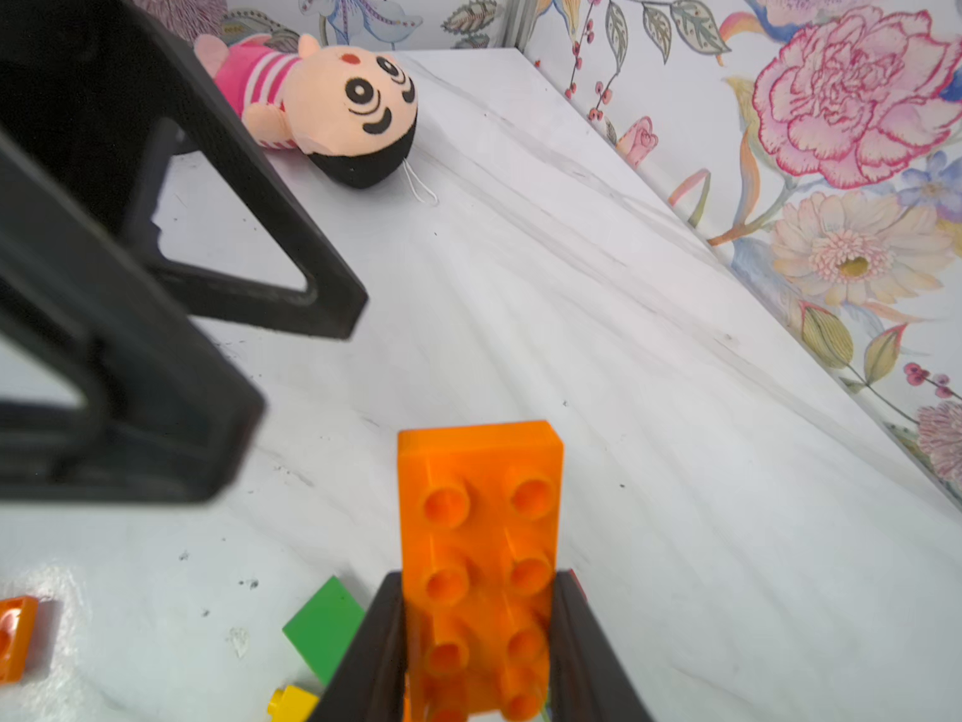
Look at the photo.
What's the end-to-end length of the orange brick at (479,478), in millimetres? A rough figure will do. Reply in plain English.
Probably 55 mm.
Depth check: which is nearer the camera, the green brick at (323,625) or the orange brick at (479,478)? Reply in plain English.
The orange brick is closer to the camera.
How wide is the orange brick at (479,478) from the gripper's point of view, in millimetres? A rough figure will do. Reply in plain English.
Approximately 29 mm.
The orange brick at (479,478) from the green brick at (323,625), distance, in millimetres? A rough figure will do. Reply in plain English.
Estimated: 182 mm.
